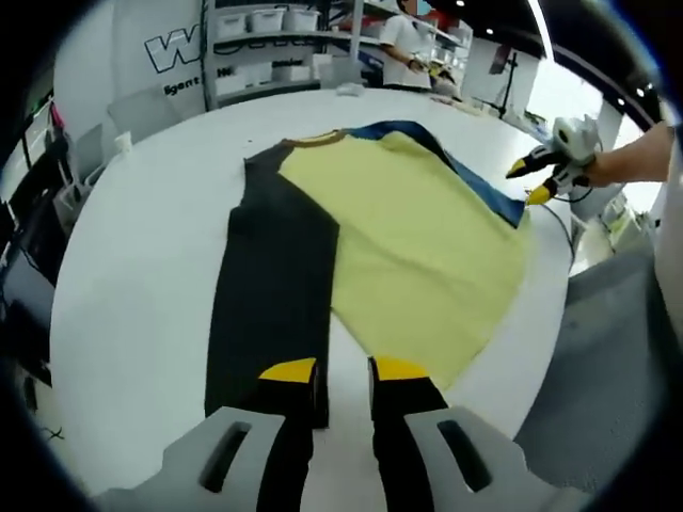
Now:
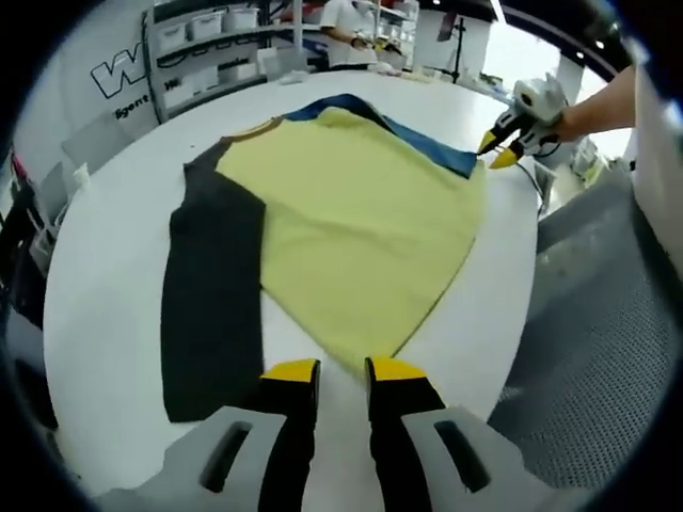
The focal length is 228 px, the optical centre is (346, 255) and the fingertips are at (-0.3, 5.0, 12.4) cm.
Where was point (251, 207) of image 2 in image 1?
[322, 223]
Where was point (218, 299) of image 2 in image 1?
[281, 313]
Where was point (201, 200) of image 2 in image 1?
[265, 202]
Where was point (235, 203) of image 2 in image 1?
[304, 214]
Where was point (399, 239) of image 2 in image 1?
[459, 281]
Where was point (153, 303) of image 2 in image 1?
[201, 301]
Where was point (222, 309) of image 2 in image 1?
[285, 324]
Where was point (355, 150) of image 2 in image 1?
[419, 182]
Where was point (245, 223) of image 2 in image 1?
[315, 238]
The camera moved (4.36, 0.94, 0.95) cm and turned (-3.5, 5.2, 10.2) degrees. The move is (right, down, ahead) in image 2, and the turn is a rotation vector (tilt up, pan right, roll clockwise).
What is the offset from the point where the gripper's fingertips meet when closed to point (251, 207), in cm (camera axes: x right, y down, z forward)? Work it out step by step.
In image 1: (322, 223)
Lens distortion: too large to triangulate
Depth by eye ≈ 20.9 cm
Right of the camera ≈ -9.4 cm
Down from the camera ≈ -4.8 cm
Offset = (right, down, depth) − fingertips = (-9.4, -4.8, 20.9) − (-0.3, 5.0, 12.4) = (-9.1, -9.8, 8.5) cm
Would closing now pinch that exact spot? no
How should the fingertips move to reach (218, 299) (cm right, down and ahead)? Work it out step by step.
In image 1: (281, 313)
Lens distortion: too large to triangulate
Depth by eye ≈ 15.7 cm
Right of the camera ≈ -10.1 cm
Down from the camera ≈ 3.4 cm
Offset = (right, down, depth) − fingertips = (-10.1, 3.4, 15.7) − (-0.3, 5.0, 12.4) = (-9.8, -1.6, 3.3) cm
Would closing now pinch that exact spot? no
